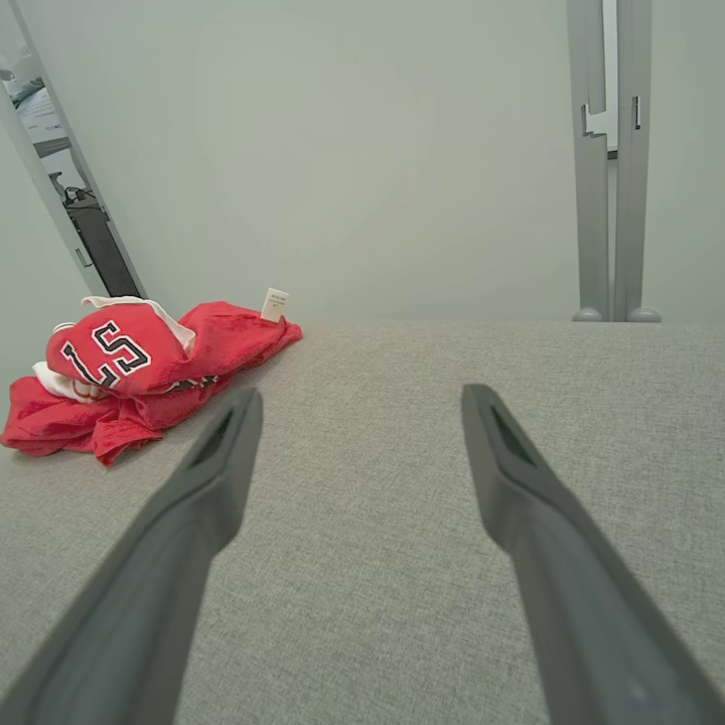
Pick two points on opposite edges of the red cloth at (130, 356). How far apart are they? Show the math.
Real size ≈ 12.0 cm
Edge pixels: (96, 309), (177, 423)
Size in the image = sqrt((177 - 96)^2 + (423 - 309)^2) = 140 px
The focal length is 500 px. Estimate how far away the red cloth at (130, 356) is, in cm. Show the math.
Depth = focal length * real size / size in the image = 500 * 12.0 / 140 = 42.9 cm
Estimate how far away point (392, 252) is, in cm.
79.6
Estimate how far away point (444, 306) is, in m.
0.80
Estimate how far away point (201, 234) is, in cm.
100.3
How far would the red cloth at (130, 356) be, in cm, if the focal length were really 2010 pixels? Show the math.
Depth = focal length * real size / size in the image = 2010 * 12.0 / 140 = 172.3 cm
